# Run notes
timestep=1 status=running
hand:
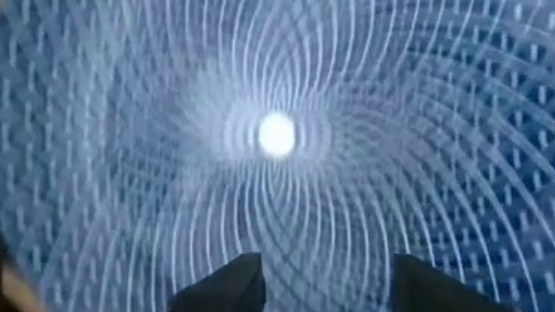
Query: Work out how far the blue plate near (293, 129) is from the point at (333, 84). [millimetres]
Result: Approx. 24 millimetres
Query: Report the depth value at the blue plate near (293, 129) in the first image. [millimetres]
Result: Approx. 199 millimetres
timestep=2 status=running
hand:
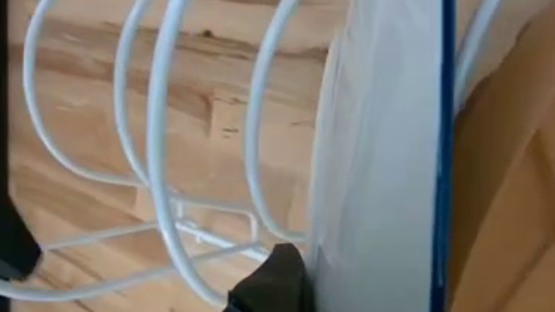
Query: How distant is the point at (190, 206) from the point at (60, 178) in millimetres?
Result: Approx. 168 millimetres
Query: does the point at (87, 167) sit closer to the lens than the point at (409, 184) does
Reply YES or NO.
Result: NO
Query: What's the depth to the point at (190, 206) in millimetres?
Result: Approx. 375 millimetres
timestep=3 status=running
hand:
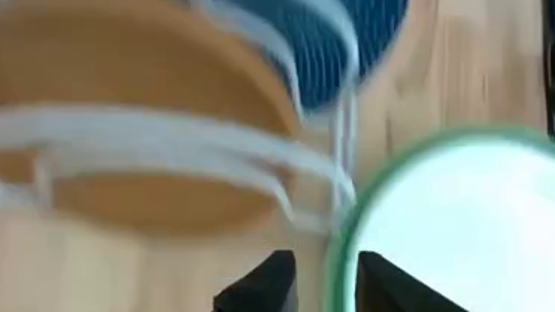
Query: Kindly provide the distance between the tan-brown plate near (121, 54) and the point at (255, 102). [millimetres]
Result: Approx. 59 millimetres
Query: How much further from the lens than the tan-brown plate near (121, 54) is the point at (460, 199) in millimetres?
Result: Approx. 165 millimetres
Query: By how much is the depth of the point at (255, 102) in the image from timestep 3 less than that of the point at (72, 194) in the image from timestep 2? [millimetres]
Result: 240 millimetres
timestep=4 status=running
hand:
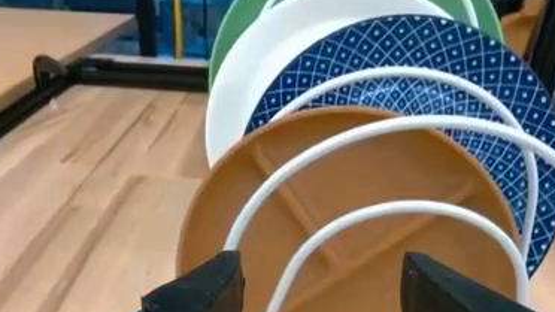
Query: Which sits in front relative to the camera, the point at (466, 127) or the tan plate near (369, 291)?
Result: The point at (466, 127)
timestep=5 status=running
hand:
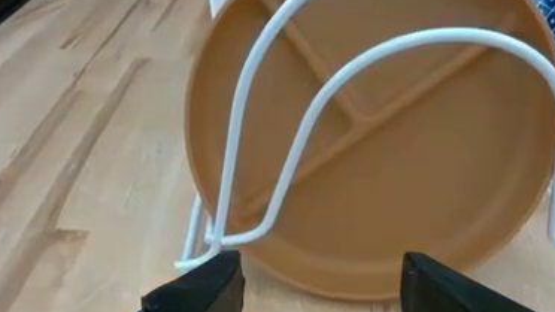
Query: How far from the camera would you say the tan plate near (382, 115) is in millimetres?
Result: Approx. 231 millimetres
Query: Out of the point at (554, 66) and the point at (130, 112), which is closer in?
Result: The point at (554, 66)
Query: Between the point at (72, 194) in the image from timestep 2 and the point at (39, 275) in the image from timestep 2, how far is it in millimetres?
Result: Approx. 120 millimetres
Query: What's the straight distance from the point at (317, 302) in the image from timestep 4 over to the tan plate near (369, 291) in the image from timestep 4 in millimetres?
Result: Approx. 28 millimetres
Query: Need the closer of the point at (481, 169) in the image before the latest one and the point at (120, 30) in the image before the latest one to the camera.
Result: The point at (481, 169) in the image before the latest one
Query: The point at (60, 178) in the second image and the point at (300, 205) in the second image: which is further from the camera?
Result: The point at (60, 178) in the second image
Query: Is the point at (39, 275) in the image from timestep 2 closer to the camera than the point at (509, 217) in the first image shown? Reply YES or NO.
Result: NO
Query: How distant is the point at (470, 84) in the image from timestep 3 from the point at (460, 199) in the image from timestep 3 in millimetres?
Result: Approx. 108 millimetres
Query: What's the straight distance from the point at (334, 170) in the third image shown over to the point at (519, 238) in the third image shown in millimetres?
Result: Approx. 151 millimetres
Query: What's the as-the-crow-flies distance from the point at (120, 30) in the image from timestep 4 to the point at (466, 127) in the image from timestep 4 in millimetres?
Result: Approx. 1144 millimetres
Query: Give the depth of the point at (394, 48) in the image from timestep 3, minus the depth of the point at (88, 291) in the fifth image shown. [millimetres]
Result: 144 millimetres
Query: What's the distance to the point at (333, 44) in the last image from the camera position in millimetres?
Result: Approx. 224 millimetres
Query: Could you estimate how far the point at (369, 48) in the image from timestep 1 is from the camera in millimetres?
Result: Approx. 189 millimetres
